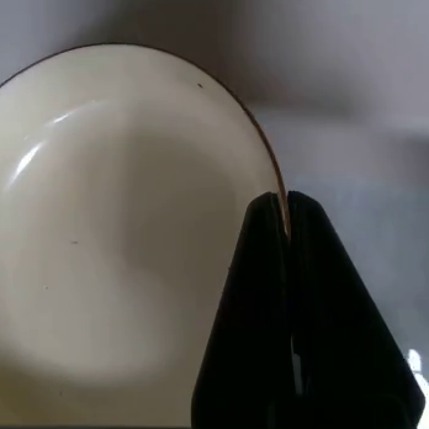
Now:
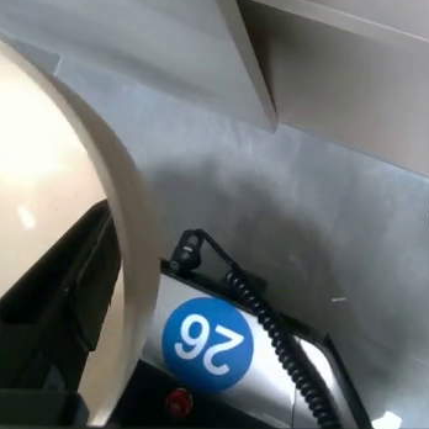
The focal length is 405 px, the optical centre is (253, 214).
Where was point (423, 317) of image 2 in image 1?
[389, 320]
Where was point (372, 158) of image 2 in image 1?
[295, 170]
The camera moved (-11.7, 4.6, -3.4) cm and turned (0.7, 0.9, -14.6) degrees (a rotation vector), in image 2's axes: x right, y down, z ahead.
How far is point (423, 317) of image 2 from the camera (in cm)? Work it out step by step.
Same point in image 1: (389, 320)
Lens distortion: small
Without the rotation = (389, 320) rotated by (-0.7, -0.9, 14.6) degrees = (351, 355)
Parallax in x = 351 - 423 = -72 px
Pixels from centre = 351 - 253 = 98 px
Depth = (focal length * move right - pixels from centre * move ahead) / parallax = (405 * (-11.7) - 98 * (-3.4)) / (-72) = (-4738.5 - (-333.2)) / (-72) = -4405.3 / (-72) = 61.2 cm
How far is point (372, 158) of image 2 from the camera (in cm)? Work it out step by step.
Same point in image 1: (295, 170)
Lens distortion: small
Without the rotation = (295, 170) rotated by (-0.7, -0.9, 14.6) degrees = (298, 186)
Parallax in x = 298 - 372 = -74 px
Pixels from centre = 298 - 253 = 45 px
Depth = (focal length * move right - pixels from centre * move ahead) / parallax = (405 * (-11.7) - 45 * (-3.4)) / (-74) = (-4738.5 - (-153)) / (-74) = -4585.5 / (-74) = 62.0 cm
